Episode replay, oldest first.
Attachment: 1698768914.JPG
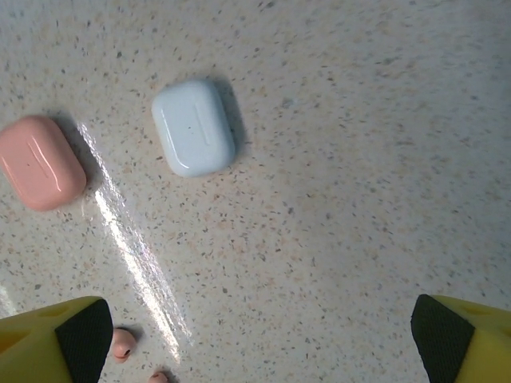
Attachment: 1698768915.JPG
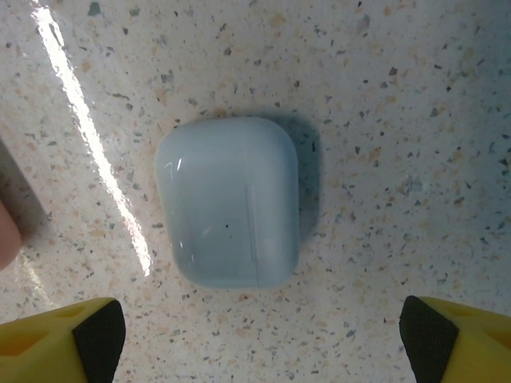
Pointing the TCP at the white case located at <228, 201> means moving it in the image up.
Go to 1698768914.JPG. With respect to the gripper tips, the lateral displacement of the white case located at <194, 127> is 1.6 inches left.
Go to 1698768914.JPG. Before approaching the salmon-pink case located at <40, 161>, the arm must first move 5.4 inches left and 0.2 inches up.
